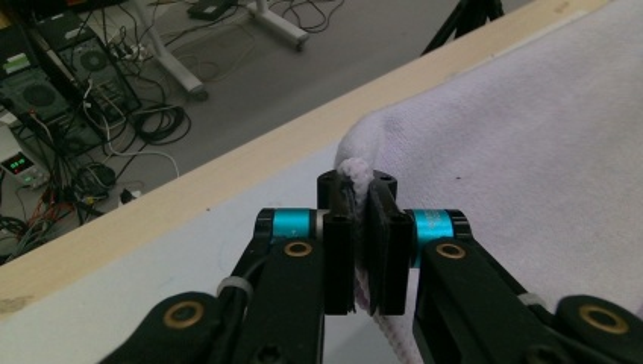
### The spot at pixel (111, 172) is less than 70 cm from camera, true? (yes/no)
no

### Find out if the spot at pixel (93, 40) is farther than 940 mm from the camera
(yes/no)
yes

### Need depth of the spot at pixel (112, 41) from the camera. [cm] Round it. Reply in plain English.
In camera coordinates, the spot at pixel (112, 41) has a depth of 176 cm.

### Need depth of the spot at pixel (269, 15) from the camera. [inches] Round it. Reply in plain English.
In this image, the depth of the spot at pixel (269, 15) is roughly 68 in.

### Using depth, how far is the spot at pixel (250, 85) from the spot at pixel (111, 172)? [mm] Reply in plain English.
Between the spot at pixel (250, 85) and the spot at pixel (111, 172), the distance is 658 mm.

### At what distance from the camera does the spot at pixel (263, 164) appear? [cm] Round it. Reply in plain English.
The spot at pixel (263, 164) sits 35 cm from the camera.

